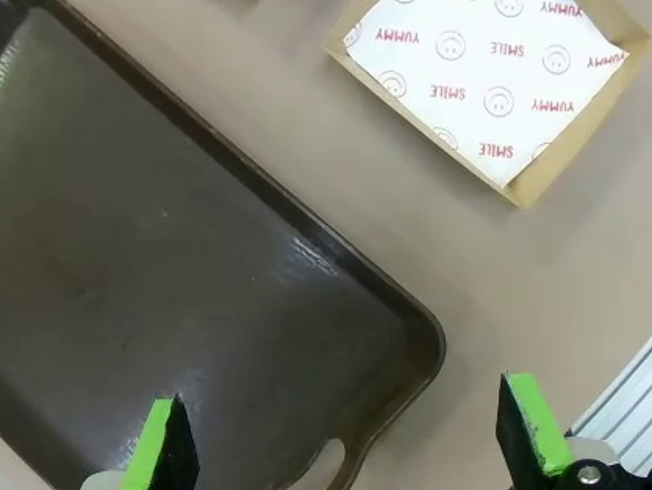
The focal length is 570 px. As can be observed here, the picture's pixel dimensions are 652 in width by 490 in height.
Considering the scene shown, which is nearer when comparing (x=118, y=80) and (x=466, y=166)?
(x=466, y=166)

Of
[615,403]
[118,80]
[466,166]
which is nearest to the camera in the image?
[466,166]

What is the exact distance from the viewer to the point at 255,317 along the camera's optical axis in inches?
13.57

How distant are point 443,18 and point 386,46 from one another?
0.126 feet

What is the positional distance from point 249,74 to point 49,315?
216 mm

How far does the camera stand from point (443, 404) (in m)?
0.341

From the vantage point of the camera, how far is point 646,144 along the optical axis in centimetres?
30.6

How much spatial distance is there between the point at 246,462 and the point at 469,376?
15.8cm

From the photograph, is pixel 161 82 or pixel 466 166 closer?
pixel 466 166

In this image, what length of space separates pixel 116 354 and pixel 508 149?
0.931ft

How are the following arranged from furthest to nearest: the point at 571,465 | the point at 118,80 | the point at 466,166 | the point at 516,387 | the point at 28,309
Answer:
the point at 28,309 > the point at 118,80 > the point at 466,166 > the point at 516,387 > the point at 571,465

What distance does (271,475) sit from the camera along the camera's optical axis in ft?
1.177

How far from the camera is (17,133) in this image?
1.147 ft

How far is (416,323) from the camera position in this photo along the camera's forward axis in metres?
0.321

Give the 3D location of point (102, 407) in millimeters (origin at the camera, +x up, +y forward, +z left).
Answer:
(-116, 368, 158)

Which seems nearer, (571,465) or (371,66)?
(571,465)

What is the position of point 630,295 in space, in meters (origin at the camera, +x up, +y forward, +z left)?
(-0.033, 0.319, -0.191)

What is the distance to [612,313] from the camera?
32.2 centimetres

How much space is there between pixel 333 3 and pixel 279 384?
0.236 meters

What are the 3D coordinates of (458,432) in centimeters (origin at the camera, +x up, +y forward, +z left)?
(-12.0, 34.2, -8.4)

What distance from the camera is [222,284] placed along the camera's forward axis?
1.130 feet

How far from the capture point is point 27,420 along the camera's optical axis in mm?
376

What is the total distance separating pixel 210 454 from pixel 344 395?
10.4cm
